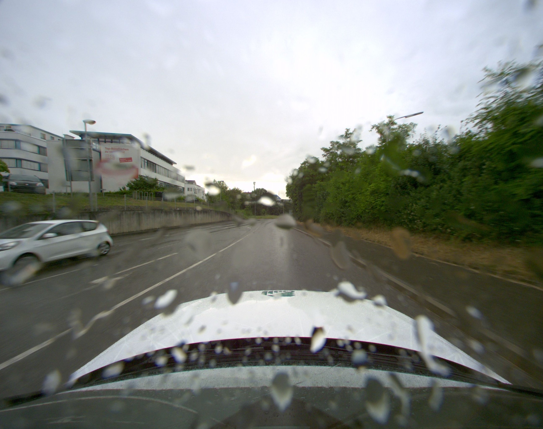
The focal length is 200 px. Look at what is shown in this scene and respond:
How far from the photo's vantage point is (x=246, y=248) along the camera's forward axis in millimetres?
9421

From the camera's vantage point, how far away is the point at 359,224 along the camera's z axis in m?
14.1

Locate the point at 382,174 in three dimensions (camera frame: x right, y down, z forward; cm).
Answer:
(603, -217, 1145)

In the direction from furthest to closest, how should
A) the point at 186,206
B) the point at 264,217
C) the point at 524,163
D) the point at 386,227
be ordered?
the point at 264,217 → the point at 186,206 → the point at 386,227 → the point at 524,163

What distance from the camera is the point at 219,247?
989 cm

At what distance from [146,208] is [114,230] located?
11.9 metres

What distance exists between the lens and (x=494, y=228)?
17.2 feet

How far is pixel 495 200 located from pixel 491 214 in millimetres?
377

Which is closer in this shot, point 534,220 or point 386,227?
point 534,220

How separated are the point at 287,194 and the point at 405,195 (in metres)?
36.9

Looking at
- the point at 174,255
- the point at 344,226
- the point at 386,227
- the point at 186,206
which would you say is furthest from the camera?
the point at 186,206

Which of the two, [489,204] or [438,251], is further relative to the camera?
[438,251]

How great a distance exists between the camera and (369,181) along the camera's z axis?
534 inches

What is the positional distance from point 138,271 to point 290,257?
465cm

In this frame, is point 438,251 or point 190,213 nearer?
point 438,251

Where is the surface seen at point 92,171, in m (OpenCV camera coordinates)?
(-12.63, -2.84, 14.02)

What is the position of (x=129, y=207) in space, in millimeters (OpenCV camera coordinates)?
(-12396, -524, 17322)

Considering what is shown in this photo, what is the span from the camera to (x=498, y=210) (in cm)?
510

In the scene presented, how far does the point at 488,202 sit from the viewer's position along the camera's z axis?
17.4 ft

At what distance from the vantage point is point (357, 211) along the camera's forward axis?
1349cm

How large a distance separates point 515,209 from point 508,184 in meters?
0.66

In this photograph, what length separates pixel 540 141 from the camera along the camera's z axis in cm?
443

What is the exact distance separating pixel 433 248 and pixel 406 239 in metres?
1.78
